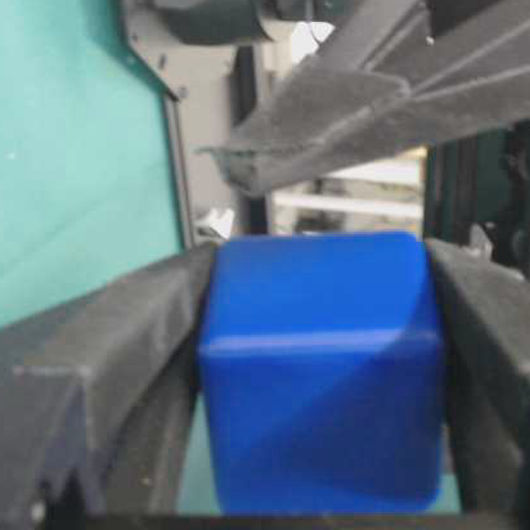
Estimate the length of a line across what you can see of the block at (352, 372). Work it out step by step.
Real size: about 3.7 cm
Opposite edges: (201, 376), (442, 370)
Size in pixels = sqrt((442 - 201)^2 + (376 - 370)^2) = 241 px
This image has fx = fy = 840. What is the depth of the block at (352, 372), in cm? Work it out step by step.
Distance from the camera = focal length * real size / size in pixels = 840 * 3.7 / 241 = 12.9 cm
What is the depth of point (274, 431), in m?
0.132
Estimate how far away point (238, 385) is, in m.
0.130
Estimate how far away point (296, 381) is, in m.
0.129
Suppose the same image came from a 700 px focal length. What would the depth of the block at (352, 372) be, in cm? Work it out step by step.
Distance from the camera = focal length * real size / size in pixels = 700 * 3.7 / 241 = 10.7 cm
